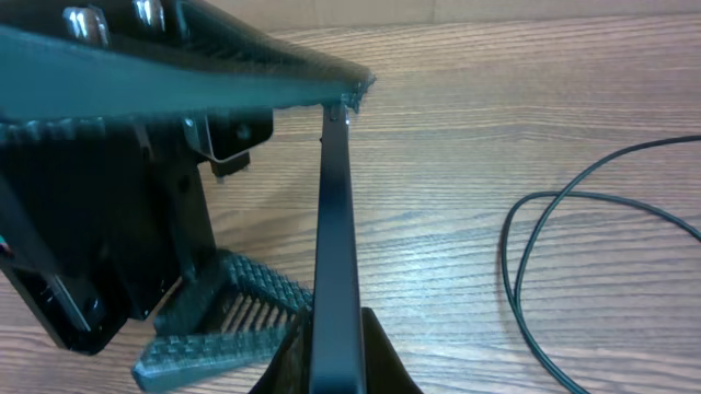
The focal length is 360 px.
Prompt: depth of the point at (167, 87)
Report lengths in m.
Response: I'd say 0.074 m.

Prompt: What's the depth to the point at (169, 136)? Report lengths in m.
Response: Around 0.132 m.

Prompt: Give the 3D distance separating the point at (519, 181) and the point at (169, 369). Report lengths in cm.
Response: Around 33.7 cm.

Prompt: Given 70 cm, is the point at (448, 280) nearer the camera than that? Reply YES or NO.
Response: YES

